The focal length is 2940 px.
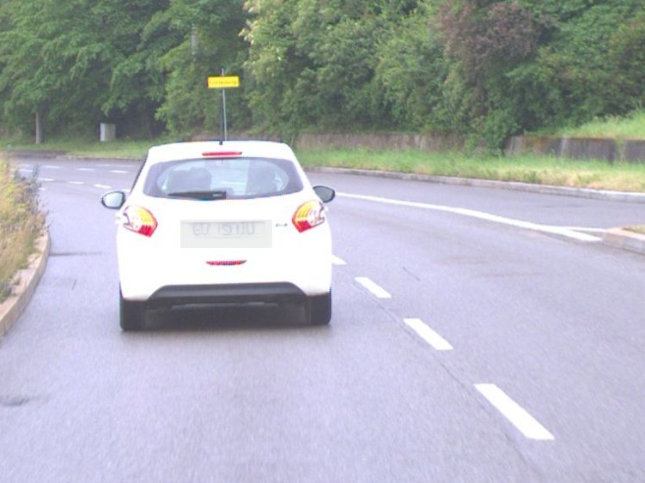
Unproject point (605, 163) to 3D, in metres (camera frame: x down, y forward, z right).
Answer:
(-1.46, 55.25, 5.31)

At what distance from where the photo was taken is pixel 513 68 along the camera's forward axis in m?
71.2

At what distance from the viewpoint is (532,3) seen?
6672 centimetres

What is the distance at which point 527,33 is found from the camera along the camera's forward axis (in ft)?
219

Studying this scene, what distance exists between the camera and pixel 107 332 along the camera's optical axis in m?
22.5

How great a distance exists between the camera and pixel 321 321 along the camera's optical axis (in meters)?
23.2

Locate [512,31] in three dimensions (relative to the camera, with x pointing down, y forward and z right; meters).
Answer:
(-4.79, 67.29, 4.35)

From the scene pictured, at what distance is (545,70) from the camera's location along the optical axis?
66604 mm

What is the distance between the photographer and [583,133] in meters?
64.7

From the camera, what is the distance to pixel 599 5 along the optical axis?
67017 millimetres

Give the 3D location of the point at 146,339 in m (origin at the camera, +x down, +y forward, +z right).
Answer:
(0.71, 21.53, -1.29)

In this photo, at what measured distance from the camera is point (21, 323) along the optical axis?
881 inches
